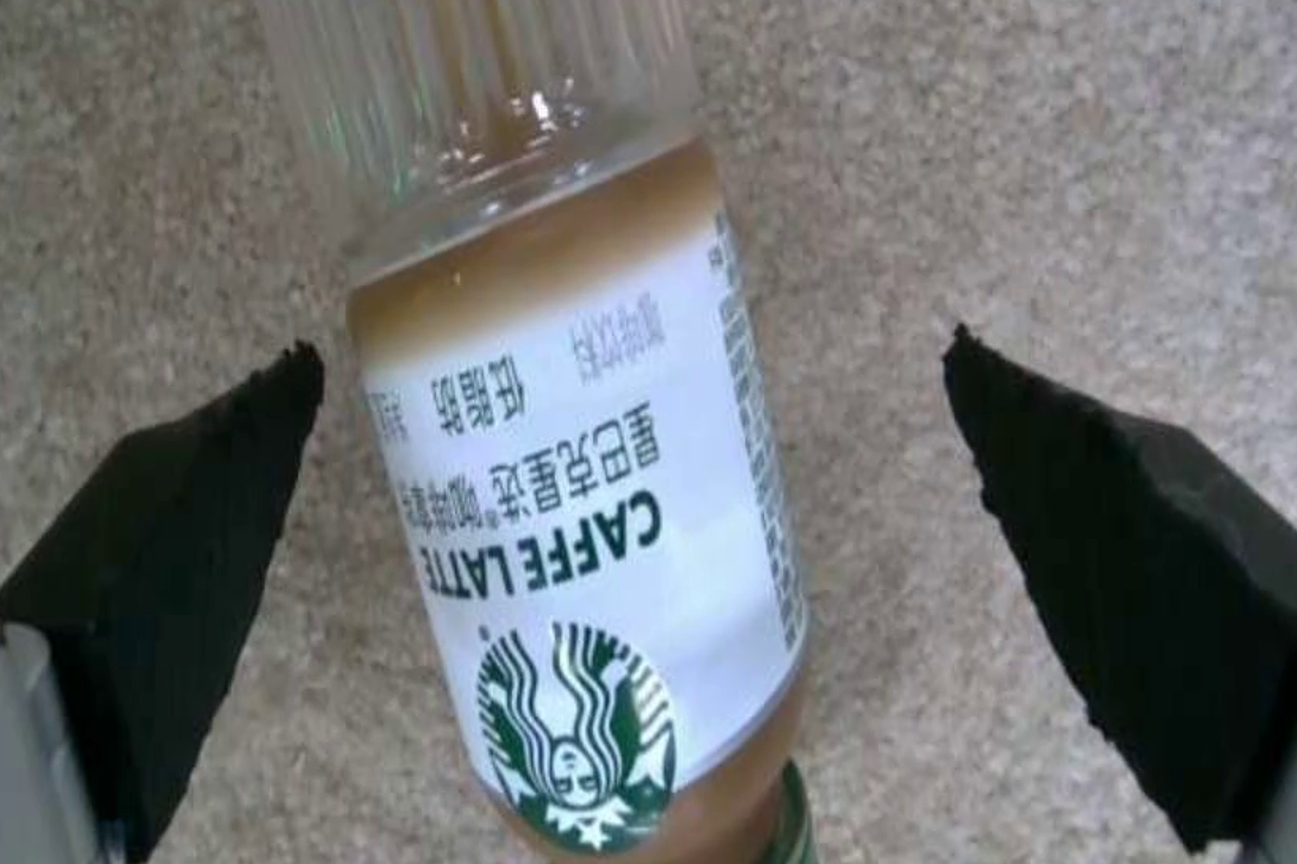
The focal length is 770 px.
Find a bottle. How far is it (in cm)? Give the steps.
Pixel: (566, 542)
Edges: (361, 374), (738, 280)
Size in the image = √((738 - 361)² + (374 - 280)²) = 389 px
Actual size ≈ 4.6 cm
Depth = focal length · actual size / size in the image = 770 · 4.6 / 389 = 9.1 cm
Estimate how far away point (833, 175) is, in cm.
13.2
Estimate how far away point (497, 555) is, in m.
0.086
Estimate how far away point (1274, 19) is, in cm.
13.2
